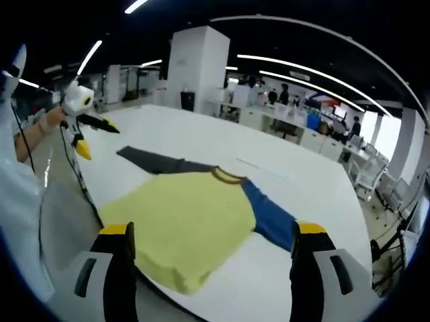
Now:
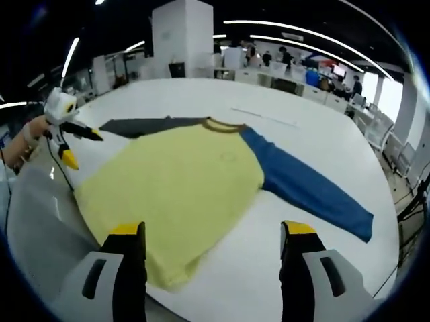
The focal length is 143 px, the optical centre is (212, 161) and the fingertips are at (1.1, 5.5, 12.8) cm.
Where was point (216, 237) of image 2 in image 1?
[219, 259]
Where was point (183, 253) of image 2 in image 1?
[197, 269]
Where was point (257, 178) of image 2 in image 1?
[250, 222]
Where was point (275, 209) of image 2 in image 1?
[262, 247]
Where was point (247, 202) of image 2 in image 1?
[242, 239]
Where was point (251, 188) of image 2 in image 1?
[245, 229]
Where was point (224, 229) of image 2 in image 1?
[225, 256]
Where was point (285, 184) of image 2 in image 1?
[272, 229]
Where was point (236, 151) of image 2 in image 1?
[237, 200]
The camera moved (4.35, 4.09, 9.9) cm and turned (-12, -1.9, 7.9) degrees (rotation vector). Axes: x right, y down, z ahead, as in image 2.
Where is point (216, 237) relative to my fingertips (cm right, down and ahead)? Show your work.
Match in image 1: (219, 259)
Lens distortion: too large to triangulate
Depth ≈ 17.2 cm
Right of the camera ≈ 0.6 cm
Down from the camera ≈ 10.2 cm
From the fingertips = (right, down, depth) − fingertips = (0.6, 10.2, 17.2) − (1.1, 5.5, 12.8) = (-0.5, 4.7, 4.4) cm
Between the fingers? no
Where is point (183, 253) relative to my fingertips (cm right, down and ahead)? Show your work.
Match in image 1: (197, 269)
Lens distortion: too large to triangulate
Depth ≈ 15.1 cm
Right of the camera ≈ -3.7 cm
Down from the camera ≈ 11.7 cm
From the fingertips = (right, down, depth) − fingertips = (-3.7, 11.7, 15.1) − (1.1, 5.5, 12.8) = (-4.8, 6.2, 2.3) cm
Between the fingers? no
